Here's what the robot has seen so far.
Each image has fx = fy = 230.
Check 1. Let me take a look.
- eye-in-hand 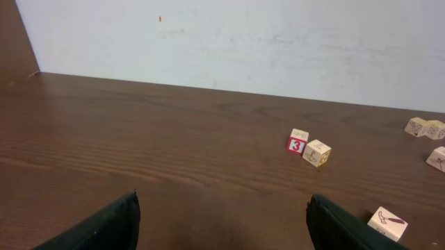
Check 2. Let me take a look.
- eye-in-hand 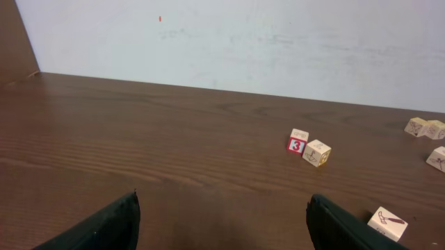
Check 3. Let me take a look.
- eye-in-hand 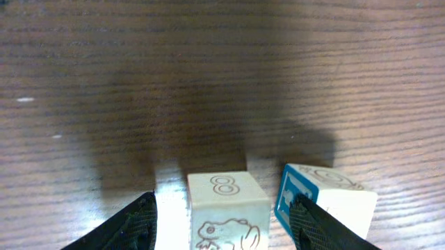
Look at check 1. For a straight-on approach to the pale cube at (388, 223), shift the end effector 18.7 centimetres right and 13.9 centimetres down.
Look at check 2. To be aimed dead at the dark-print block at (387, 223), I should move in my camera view down.
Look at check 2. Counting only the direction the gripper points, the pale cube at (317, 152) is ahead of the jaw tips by 23.5 centimetres.
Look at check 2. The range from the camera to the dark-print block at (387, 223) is 25.3 centimetres.
